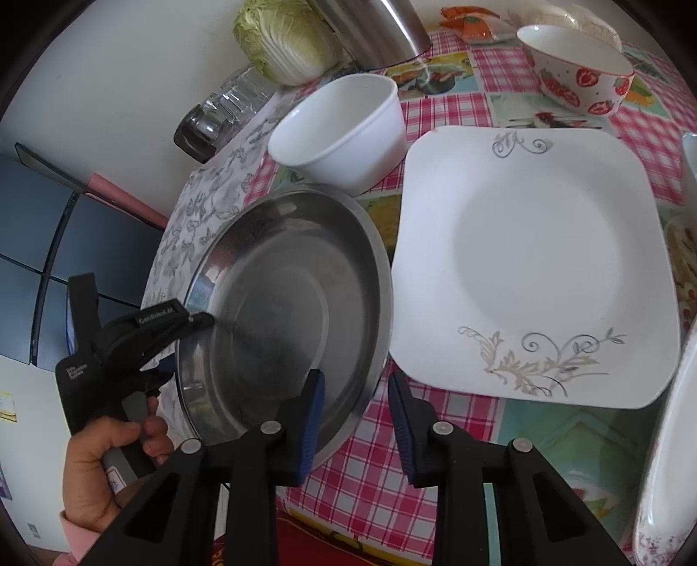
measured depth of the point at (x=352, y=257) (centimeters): 18
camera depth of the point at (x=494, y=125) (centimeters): 16
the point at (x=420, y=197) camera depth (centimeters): 15
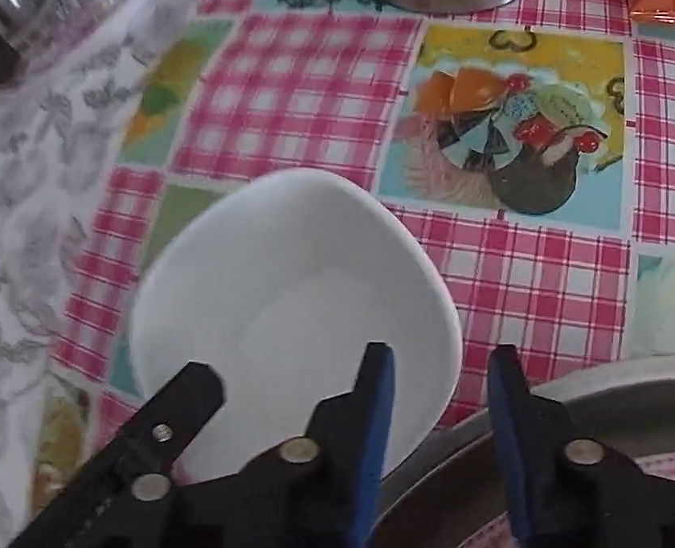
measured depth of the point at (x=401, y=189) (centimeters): 23
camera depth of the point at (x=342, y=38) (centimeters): 27
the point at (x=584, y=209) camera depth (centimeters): 20
